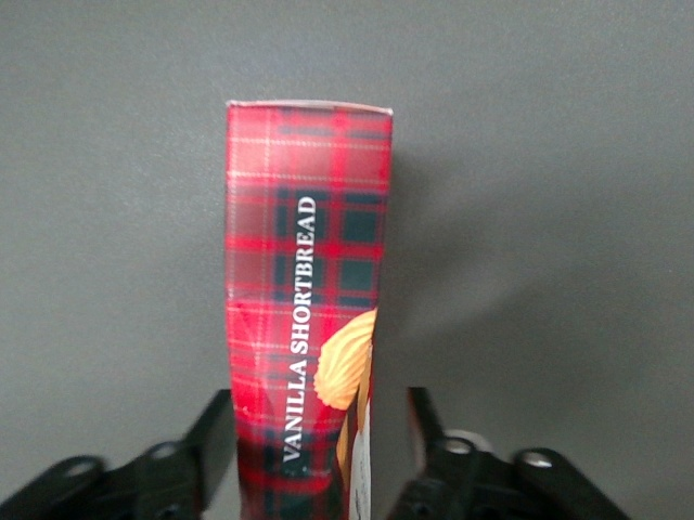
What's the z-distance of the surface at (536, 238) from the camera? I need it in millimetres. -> 203
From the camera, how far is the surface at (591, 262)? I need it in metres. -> 0.204
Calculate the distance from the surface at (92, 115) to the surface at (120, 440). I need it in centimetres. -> 17.1
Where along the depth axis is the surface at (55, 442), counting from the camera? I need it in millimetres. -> 231
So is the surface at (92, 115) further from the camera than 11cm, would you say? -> Yes
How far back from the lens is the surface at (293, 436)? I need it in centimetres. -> 10.8
